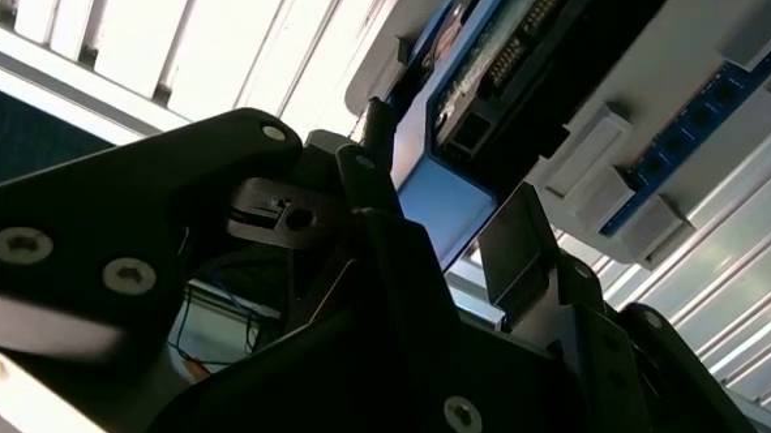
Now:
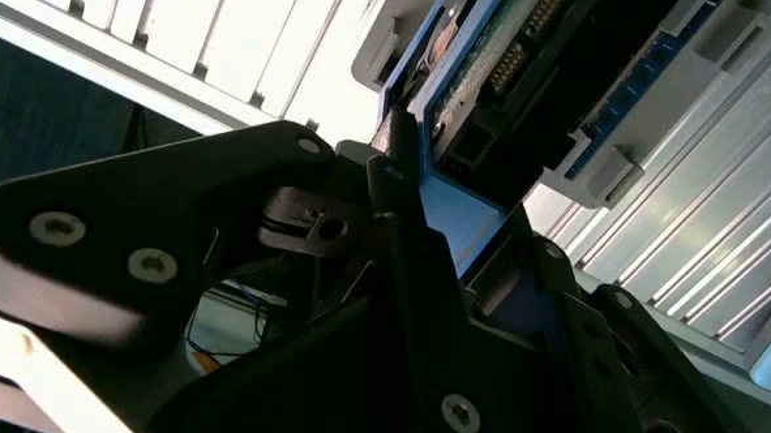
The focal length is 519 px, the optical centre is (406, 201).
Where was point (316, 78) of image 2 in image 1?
[302, 107]
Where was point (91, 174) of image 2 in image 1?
on the gripper
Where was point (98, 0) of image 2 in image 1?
[33, 7]
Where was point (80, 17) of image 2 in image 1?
[11, 29]
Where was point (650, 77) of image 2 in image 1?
[712, 120]
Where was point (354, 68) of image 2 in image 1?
[349, 96]
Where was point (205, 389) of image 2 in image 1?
on the gripper
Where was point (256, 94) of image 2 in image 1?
hidden
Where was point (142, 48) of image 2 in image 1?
[90, 67]
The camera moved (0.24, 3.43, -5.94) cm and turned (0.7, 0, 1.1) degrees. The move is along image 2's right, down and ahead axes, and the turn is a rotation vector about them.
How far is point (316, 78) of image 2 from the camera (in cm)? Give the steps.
Match in image 1: (302, 107)
Lens distortion: small
Corrected for the turn = (302, 107) rotated by (-0.7, 0, -1.1) degrees = (300, 116)
Shift in y = 116 − 78 = 38 px
Pixels from centre = 116 − 201 = -85 px
Depth = (focal length × move down − pixels from centre × move ahead) / shift = (519 × 3.43 − (-85) × (-5.94)) / 38 = (1780.17 − 504.9) / 38 = 1275.27 / 38 = 33.6 cm
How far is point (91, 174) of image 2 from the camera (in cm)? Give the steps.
Match in image 1: it moves with the camera, so can't triangulate
Estimated depth ≈ 8.0 cm
